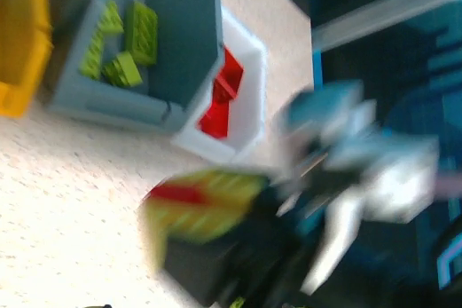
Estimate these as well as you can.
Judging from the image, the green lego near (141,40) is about 7 cm long.
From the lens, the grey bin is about 36 cm away.
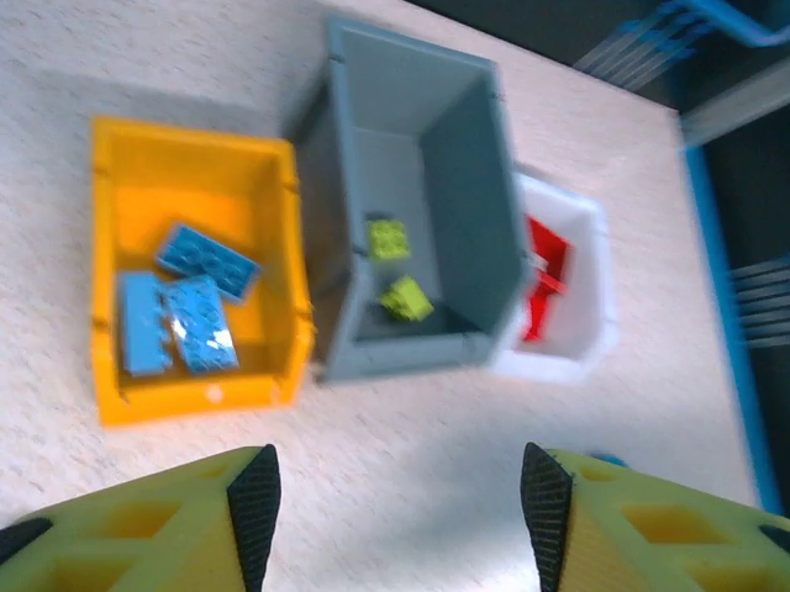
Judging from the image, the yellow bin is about 18 cm long.
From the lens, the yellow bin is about 36 cm away.
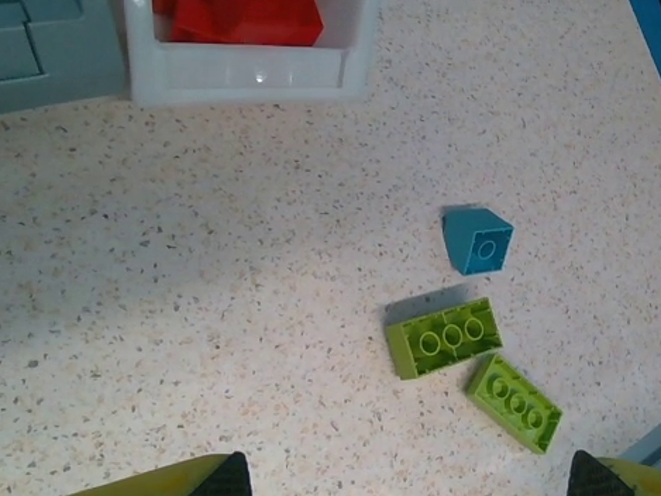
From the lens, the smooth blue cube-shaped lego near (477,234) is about 34 cm away.
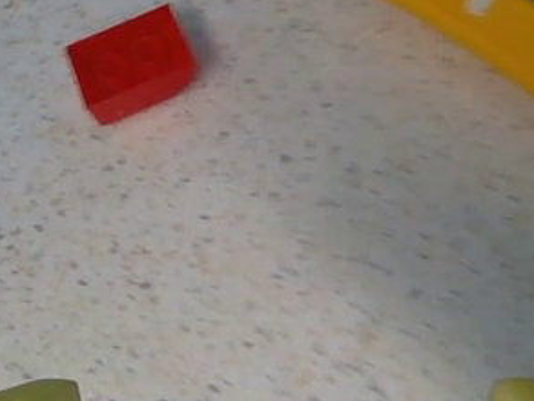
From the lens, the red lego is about 29 cm away.
